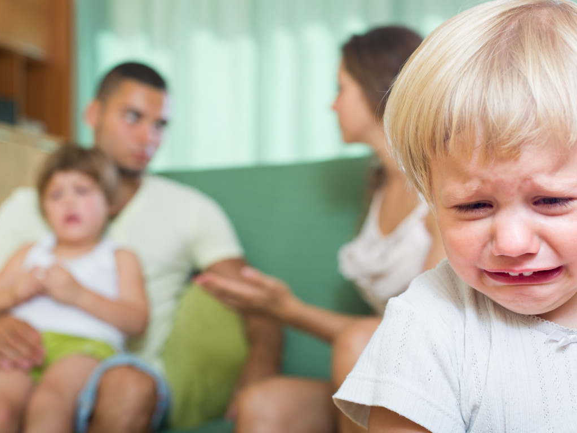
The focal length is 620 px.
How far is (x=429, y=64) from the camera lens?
1.75 feet

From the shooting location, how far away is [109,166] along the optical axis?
154cm

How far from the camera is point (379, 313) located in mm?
1301

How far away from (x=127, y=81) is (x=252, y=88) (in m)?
1.77

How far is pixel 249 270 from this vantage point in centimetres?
116

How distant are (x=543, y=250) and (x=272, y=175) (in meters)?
1.17

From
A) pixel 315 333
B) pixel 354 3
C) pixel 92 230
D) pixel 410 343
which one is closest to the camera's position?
pixel 410 343

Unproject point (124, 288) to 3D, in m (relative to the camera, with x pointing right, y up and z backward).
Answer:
(-0.38, -0.17, -1.44)

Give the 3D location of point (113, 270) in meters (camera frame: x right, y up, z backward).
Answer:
(-0.41, -0.13, -1.47)

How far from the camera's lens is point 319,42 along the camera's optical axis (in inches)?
129

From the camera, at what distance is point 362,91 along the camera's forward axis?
4.20ft

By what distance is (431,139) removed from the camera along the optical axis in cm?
53

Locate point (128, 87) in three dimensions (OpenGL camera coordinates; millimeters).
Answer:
(-431, 350, -1688)

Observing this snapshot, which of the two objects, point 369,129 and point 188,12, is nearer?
point 369,129

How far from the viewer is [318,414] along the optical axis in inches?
41.2

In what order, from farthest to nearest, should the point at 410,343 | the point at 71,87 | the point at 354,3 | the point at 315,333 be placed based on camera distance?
the point at 71,87, the point at 354,3, the point at 315,333, the point at 410,343

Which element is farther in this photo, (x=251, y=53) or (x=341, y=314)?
(x=251, y=53)

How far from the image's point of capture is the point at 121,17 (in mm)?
3595

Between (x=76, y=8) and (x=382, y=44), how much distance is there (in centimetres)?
296

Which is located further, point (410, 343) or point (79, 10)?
point (79, 10)

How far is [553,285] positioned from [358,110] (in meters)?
0.83

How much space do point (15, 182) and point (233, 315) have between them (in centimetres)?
229

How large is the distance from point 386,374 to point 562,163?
0.76 feet
